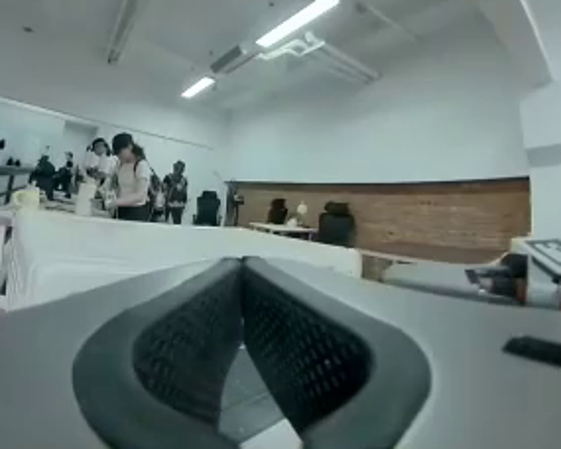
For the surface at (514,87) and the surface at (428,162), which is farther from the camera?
The surface at (428,162) is further away.
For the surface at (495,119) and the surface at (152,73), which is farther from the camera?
The surface at (152,73) is further away.
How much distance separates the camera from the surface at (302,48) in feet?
Looks like 9.4 feet.
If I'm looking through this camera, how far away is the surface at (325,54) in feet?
Around 9.9 feet.
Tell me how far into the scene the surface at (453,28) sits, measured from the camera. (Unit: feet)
Estimated at 8.6 feet.
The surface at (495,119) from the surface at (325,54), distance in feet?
It comes to 6.4 feet.
